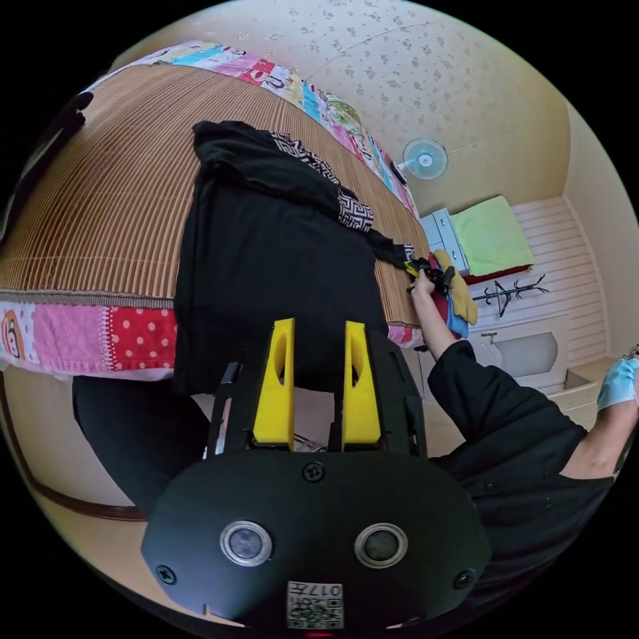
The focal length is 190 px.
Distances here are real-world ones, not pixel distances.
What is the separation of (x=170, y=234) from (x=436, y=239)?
8.175ft

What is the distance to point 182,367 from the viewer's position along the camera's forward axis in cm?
17.1

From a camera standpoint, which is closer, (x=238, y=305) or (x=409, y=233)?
(x=238, y=305)

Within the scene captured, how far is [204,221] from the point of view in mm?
184

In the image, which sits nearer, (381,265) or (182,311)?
(182,311)

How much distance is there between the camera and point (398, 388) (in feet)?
0.256

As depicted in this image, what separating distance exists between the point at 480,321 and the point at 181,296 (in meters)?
2.622

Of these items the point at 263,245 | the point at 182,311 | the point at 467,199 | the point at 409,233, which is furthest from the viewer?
the point at 467,199

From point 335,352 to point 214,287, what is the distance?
0.215m

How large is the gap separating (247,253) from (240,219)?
57mm

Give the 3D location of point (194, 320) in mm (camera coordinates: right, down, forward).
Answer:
(-137, -5, 171)

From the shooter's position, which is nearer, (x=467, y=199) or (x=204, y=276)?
(x=204, y=276)

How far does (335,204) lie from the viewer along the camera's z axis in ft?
1.246

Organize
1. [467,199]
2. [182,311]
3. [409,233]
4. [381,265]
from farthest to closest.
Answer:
[467,199], [409,233], [381,265], [182,311]

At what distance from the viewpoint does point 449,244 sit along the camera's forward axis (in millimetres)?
1791

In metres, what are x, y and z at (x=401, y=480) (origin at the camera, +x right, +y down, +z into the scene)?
(0.023, 0.047, 0.042)

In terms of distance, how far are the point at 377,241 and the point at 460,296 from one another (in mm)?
423

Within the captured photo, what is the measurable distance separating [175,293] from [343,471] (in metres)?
0.215

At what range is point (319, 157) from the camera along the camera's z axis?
1.432ft

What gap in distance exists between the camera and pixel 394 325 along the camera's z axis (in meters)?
0.520

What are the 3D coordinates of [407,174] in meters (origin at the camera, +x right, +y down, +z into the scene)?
(0.748, -1.335, 1.251)

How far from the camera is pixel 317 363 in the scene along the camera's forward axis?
0.299 meters

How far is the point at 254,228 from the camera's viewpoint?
0.243 metres
